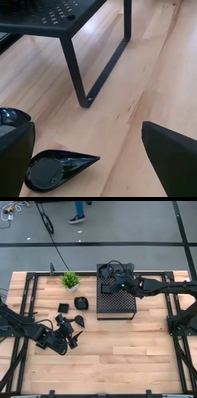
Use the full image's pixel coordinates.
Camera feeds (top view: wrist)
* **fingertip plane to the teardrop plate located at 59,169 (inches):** 3.1
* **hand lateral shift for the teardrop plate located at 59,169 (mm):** left by 29
